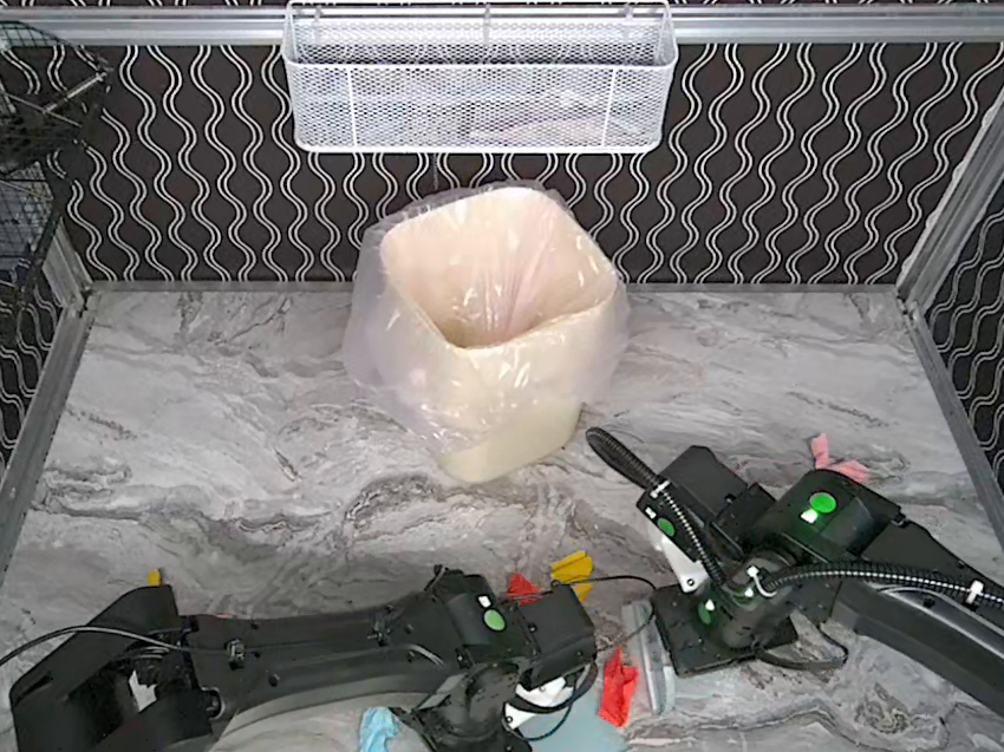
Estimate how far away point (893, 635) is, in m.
0.507
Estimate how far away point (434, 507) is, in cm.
101.8
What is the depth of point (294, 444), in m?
1.071
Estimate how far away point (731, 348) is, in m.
1.175
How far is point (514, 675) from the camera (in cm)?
58.7
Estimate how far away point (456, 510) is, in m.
1.012
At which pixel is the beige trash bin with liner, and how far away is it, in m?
(487, 320), 0.998 m
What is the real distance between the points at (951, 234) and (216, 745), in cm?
111.5
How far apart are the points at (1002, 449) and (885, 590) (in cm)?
72.8
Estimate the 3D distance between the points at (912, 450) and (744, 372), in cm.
21.5
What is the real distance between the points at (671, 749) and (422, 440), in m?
0.383
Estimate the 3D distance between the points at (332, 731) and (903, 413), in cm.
78.2
